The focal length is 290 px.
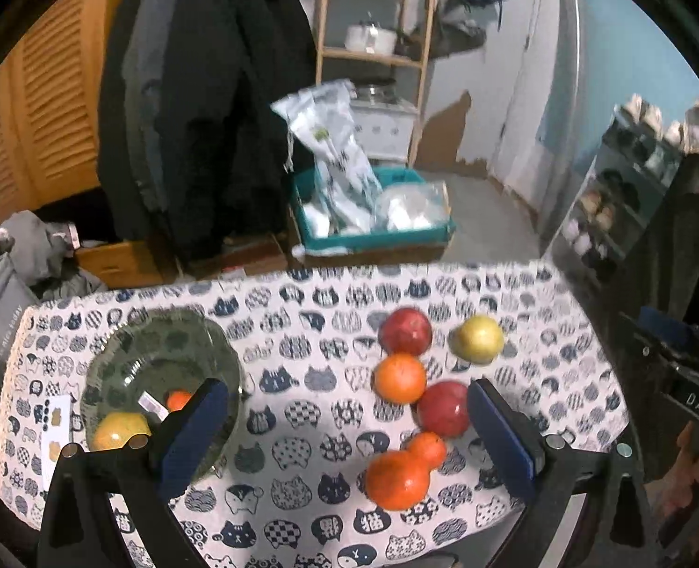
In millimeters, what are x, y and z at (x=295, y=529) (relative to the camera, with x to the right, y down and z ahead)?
(-52, 239, 200)

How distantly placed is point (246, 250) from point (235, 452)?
0.640 meters

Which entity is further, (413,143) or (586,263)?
(586,263)

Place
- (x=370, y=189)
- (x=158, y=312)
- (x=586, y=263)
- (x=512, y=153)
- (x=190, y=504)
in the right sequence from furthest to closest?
(x=512, y=153)
(x=586, y=263)
(x=370, y=189)
(x=158, y=312)
(x=190, y=504)

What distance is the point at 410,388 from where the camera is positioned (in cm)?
30.5

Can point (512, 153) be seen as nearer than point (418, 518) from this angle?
No

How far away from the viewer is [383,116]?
0.684 metres

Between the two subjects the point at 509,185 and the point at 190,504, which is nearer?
the point at 190,504

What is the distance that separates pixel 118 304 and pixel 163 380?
16.5cm

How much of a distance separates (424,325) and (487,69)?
1.748 metres

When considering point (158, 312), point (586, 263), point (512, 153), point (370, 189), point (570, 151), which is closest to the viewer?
point (158, 312)

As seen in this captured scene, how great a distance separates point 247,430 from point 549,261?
1482mm

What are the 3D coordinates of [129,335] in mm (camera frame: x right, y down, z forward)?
(-333, 73, 336)

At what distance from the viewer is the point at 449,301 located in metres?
0.454

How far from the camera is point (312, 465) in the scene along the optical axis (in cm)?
25.3

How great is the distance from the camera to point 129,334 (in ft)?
1.103

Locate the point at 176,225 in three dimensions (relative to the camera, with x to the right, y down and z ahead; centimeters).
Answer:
(-37.1, -13.1, 53.1)

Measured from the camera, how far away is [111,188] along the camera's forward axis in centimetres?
46.1

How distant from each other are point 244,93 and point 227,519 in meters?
0.688

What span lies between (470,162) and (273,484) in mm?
2025

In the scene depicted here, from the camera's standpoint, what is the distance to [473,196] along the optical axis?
5.145ft

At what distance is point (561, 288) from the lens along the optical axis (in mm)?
482

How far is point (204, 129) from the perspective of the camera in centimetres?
43.0
